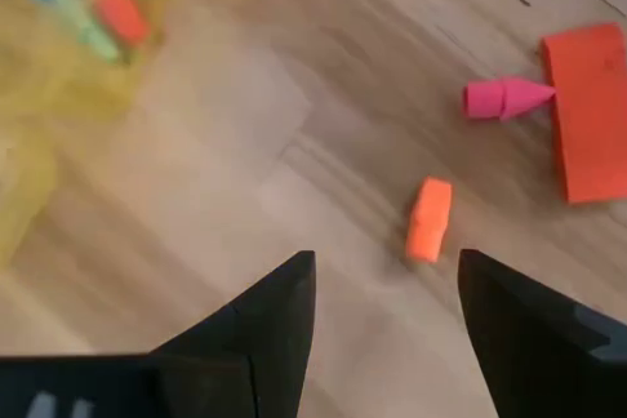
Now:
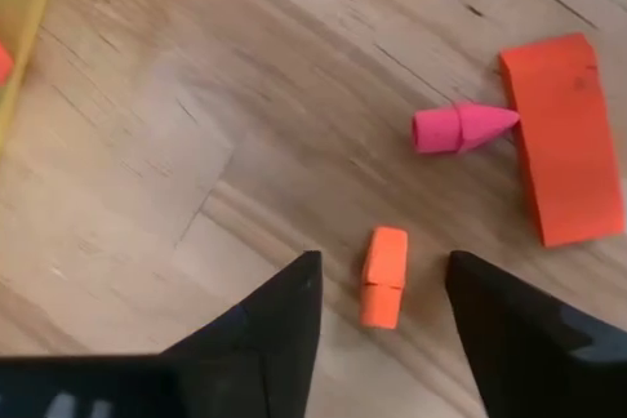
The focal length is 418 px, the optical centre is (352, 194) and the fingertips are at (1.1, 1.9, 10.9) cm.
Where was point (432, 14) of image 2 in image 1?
[488, 3]
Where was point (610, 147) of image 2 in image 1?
out of view
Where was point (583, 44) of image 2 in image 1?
[616, 32]
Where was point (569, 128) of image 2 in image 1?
[597, 103]
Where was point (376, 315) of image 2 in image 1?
[419, 250]
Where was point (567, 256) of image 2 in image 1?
[589, 216]
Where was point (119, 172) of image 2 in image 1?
[219, 120]
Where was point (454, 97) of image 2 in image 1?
[501, 72]
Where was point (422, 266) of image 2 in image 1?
[462, 214]
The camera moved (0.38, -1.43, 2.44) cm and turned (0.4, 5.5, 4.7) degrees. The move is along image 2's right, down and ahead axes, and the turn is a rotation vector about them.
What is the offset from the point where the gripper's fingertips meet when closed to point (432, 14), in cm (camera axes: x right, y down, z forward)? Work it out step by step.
Same point in image 1: (488, 3)
Lens distortion: small
With the camera's turn undone = (488, 3) rotated by (-0.4, -5.5, -4.7) degrees = (429, 2)
Shift in y = 2 − 14 = -12 px
Pixels from centre = 2 − 194 = -192 px
Depth = (focal length × move down − pixels from centre × move ahead) ÷ shift = (418 × (-1.43) − (-192) × 2.44) ÷ (-12) = (-597.74 − (-468.48)) ÷ (-12) = -129.26 ÷ (-12) = 10.8 cm
Right of the camera = (x − centre x) × depth ÷ focal length = (432 − 352) × 10.8 ÷ 418 = 2.1 cm
Down from the camera = (y − centre y) × depth ÷ focal length = (14 − 194) × 10.8 ÷ 418 = -4.7 cm
From the fingertips = (right, down, depth) − fingertips = (2.1, -4.7, 10.8) − (1.1, 1.9, 10.9) = (1.0, -6.6, -0.1) cm
If I closed now, would that point be between the fingertips? no
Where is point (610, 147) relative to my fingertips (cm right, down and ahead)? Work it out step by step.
Same point in image 1: out of view, so can't triangulate
Depth by eye ≈ 10.0 cm
Right of the camera = (x − centre x) × depth ÷ focal length = (610 − 352) × 10.0 ÷ 418 = 6.2 cm
Down from the camera = (y − centre y) × depth ÷ focal length = (147 − 194) × 10.0 ÷ 418 = -1.1 cm
From the fingertips = (right, down, depth) − fingertips = (6.2, -1.1, 10.0) − (1.1, 1.9, 10.9) = (5.1, -3.0, -0.9) cm
If I closed now, would that point be between the fingertips? no
